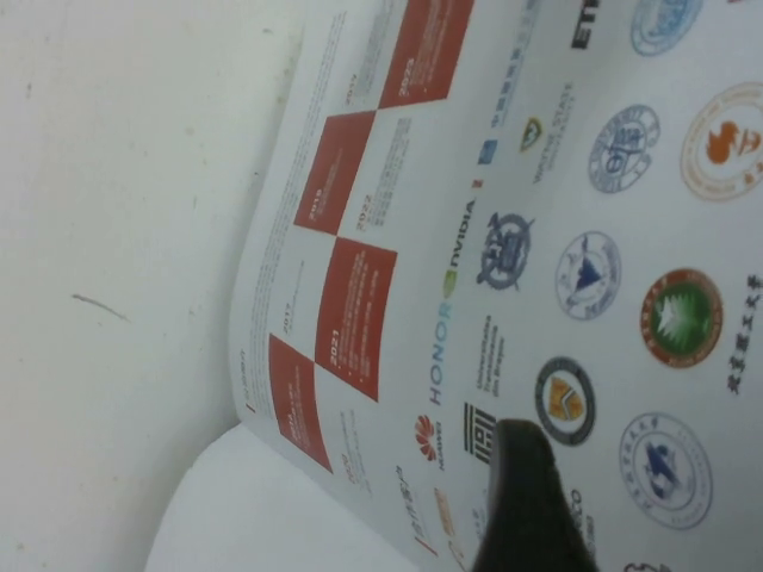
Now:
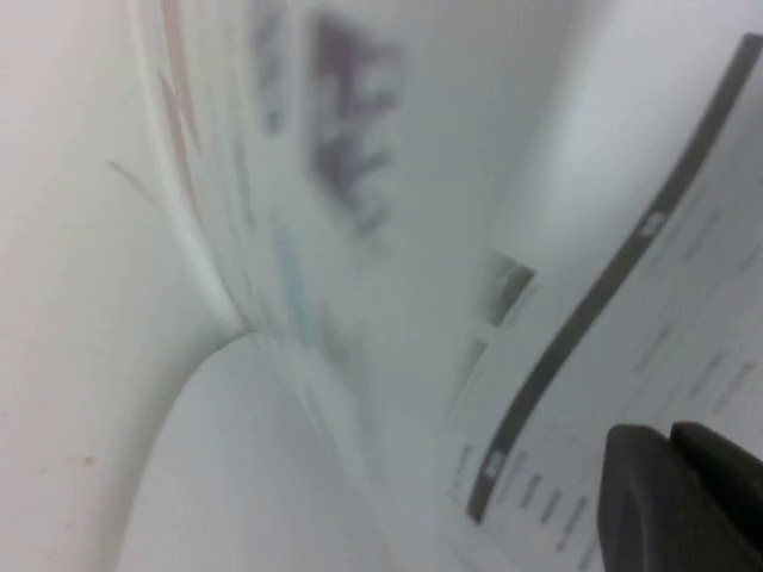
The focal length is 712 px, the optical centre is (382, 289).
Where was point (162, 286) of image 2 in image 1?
[159, 395]
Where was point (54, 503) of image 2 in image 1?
out of view
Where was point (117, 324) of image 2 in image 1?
[128, 444]
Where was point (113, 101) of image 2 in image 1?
[52, 244]
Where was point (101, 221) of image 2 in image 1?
[79, 354]
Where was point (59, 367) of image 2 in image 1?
[86, 500]
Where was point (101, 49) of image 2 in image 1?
[25, 202]
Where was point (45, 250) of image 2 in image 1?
[36, 398]
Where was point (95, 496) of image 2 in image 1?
out of view
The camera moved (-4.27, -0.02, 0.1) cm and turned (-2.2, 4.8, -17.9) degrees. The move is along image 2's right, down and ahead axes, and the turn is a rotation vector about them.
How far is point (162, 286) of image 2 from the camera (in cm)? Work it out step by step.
In image 1: (159, 395)
Lens distortion: small
Without the rotation = (159, 395) rotated by (2.2, -4.8, 17.9) degrees = (75, 286)
Parallax in x = 75 - 162 = -87 px
Pixels from centre = 75 - 382 = -307 px
Depth = (focal length * move right - pixels from centre * move ahead) / parallax = (712 * (-4.27) - (-307) * 0.1) / (-87) = (-3040.24 - (-30.7)) / (-87) = -3009.54 / (-87) = 34.6 cm
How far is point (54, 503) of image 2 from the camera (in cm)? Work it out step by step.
In image 1: out of view, so can't triangulate
Estimated depth ≈ 36.8 cm
